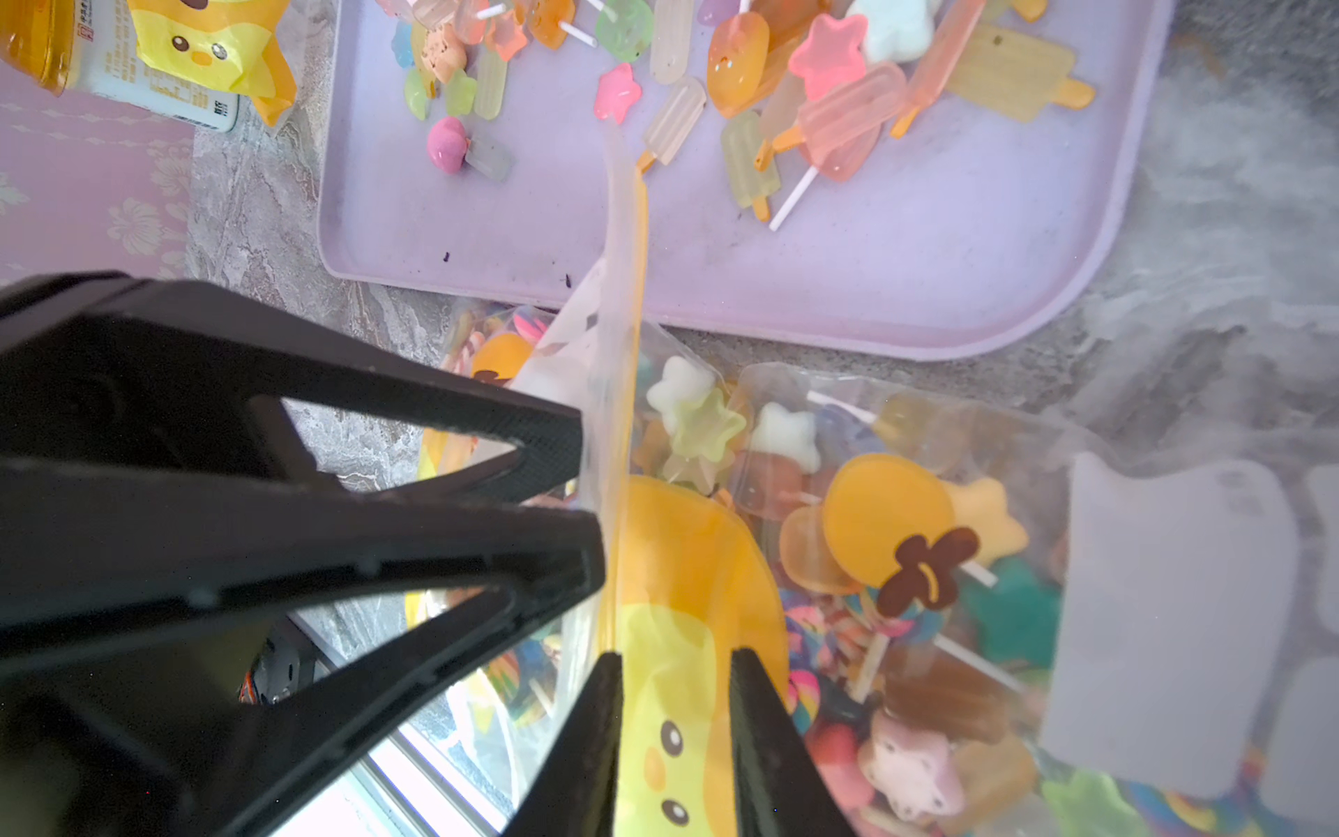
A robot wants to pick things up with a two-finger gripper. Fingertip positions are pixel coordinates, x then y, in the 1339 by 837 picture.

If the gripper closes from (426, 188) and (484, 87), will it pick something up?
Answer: Yes

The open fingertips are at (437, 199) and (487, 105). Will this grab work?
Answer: Yes

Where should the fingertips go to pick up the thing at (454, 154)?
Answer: [[431, 184], [491, 111]]

